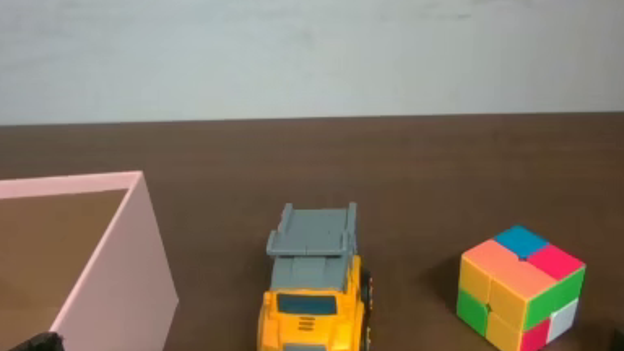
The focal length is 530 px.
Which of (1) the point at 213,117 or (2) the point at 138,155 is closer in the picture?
(2) the point at 138,155

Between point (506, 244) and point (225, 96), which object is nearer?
point (506, 244)

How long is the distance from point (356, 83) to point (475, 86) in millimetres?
135

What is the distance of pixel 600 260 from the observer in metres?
0.368

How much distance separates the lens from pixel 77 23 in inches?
24.04

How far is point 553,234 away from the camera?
398 millimetres

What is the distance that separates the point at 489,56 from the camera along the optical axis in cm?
57.6

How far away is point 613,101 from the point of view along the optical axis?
1.909ft

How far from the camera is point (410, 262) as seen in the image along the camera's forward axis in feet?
1.263

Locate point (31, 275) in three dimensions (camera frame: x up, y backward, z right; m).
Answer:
(-0.067, -0.356, -0.187)

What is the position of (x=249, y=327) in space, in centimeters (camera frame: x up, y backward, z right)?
(-9.8, -34.2, -4.0)

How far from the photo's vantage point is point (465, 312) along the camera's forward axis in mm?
324

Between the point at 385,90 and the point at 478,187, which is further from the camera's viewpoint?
the point at 385,90

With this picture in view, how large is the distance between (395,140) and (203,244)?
0.239 meters

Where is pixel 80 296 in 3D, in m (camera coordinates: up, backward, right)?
(-0.051, -0.224, -0.098)

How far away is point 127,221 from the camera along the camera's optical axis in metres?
0.285

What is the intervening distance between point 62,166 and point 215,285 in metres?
0.287

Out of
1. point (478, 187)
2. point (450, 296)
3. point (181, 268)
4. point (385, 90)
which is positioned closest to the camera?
point (450, 296)

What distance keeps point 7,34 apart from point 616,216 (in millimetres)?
671

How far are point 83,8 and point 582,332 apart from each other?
0.586 meters

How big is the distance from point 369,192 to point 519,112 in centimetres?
24.0

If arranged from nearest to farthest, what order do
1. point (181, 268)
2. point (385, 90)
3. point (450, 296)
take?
point (450, 296)
point (181, 268)
point (385, 90)

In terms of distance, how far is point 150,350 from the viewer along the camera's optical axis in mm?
308
